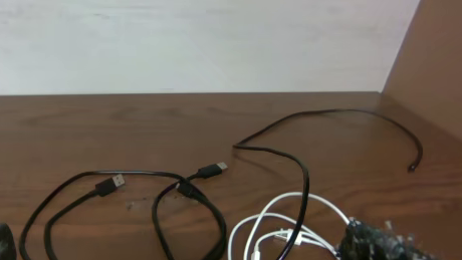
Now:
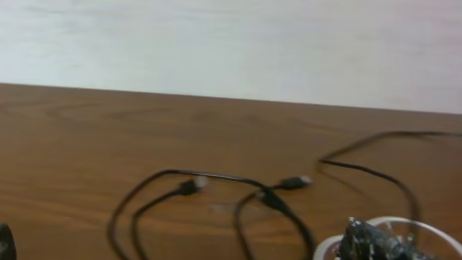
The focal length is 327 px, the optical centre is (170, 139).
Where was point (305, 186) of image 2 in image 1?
[222, 172]
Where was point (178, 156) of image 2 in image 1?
[96, 156]
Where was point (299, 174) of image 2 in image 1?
[216, 161]
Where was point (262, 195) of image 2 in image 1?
[179, 186]
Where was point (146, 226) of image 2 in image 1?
[60, 233]
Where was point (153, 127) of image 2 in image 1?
[71, 130]
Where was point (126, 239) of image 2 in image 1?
[38, 250]
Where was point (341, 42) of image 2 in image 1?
[249, 32]
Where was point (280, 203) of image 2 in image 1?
[197, 192]
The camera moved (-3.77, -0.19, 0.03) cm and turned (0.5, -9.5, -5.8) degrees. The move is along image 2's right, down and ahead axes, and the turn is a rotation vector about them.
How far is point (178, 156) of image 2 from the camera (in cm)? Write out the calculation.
Match in image 1: (96, 156)
Lens distortion: small
Corrected for the turn = (96, 156) rotated by (-0.5, 9.5, 5.8) degrees = (150, 154)
Parallax in x = 150 − 178 = -28 px
Pixels from centre = 150 − 170 = -20 px
Depth = (focal length × move right − pixels from centre × move ahead) ÷ parallax = (327 × (-3.77) − (-20) × 0.03) ÷ (-28) = (-1232.79 − (-0.6)) ÷ (-28) = -1232.19 ÷ (-28) = 44.0 cm
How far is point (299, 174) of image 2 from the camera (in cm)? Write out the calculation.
Match in image 1: (216, 161)
Lens distortion: small
Corrected for the turn = (216, 161) rotated by (-0.5, 9.5, 5.8) degrees = (270, 172)
Parallax in x = 270 − 299 = -29 px
Pixels from centre = 270 − 170 = 100 px
Depth = (focal length × move right − pixels from centre × move ahead) ÷ parallax = (327 × (-3.77) − 100 × 0.03) ÷ (-29) = (-1232.79 − 3) ÷ (-29) = -1235.79 ÷ (-29) = 42.6 cm
